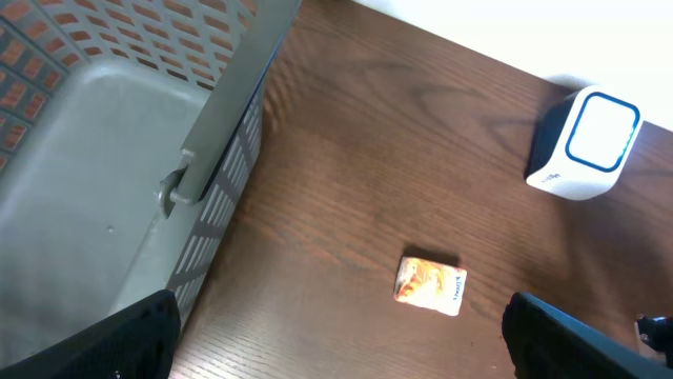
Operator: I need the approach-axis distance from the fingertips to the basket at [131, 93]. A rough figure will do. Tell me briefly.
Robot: Looks like 14 inches.
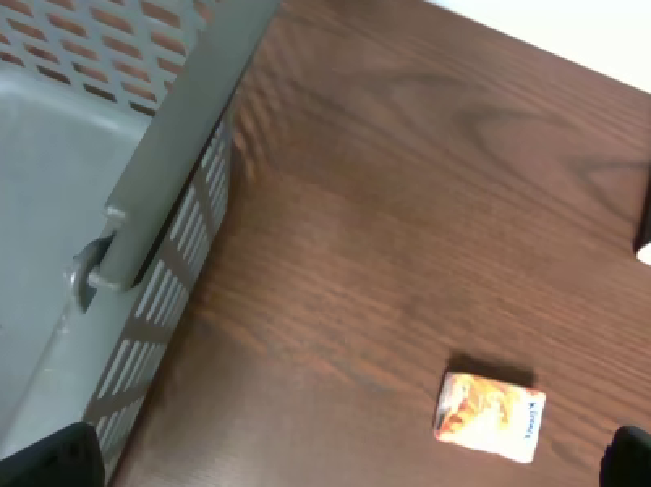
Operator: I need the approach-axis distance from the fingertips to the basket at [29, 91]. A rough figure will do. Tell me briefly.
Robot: Looks like 14 inches.
